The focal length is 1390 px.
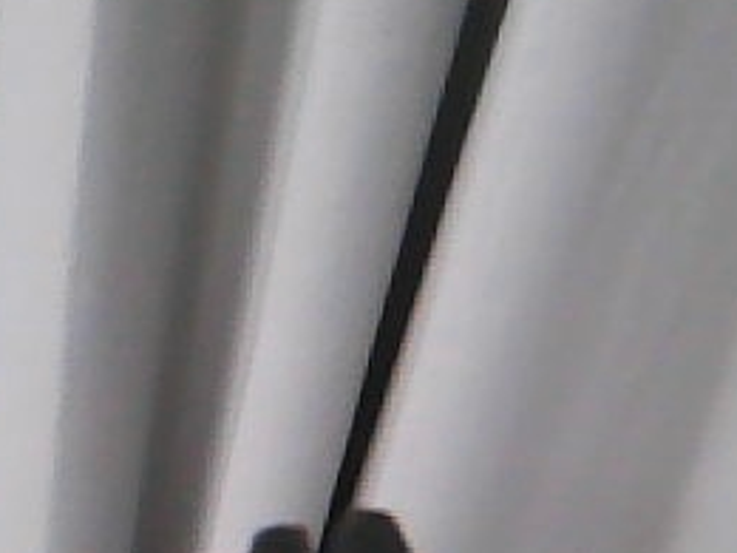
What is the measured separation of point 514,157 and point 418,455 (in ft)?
0.355

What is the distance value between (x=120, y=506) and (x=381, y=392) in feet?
0.362

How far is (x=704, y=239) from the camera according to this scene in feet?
1.512

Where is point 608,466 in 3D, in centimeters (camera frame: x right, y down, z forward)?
(8.4, 6.6, 49.5)

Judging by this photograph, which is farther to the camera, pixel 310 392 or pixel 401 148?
pixel 310 392

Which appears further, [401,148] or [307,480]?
[307,480]

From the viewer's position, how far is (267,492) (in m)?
0.475

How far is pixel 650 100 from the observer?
1.394 ft

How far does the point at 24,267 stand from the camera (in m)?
0.464

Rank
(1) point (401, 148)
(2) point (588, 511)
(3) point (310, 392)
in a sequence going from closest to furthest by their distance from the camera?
1. (1) point (401, 148)
2. (3) point (310, 392)
3. (2) point (588, 511)

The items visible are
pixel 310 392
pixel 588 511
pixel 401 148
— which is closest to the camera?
pixel 401 148

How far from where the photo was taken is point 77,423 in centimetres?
47.8

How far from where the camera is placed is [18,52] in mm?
444

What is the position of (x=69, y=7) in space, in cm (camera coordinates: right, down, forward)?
(-9.1, -8.2, 42.0)

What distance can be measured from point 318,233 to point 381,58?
0.195ft

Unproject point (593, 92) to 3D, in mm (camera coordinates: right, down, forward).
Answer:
(66, -54, 410)

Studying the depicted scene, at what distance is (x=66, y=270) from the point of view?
448mm

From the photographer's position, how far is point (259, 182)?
1.598 feet

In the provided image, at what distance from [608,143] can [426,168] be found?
0.059m

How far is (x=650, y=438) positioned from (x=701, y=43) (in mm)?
144

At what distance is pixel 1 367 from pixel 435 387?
0.155m

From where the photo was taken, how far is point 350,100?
1.371 ft
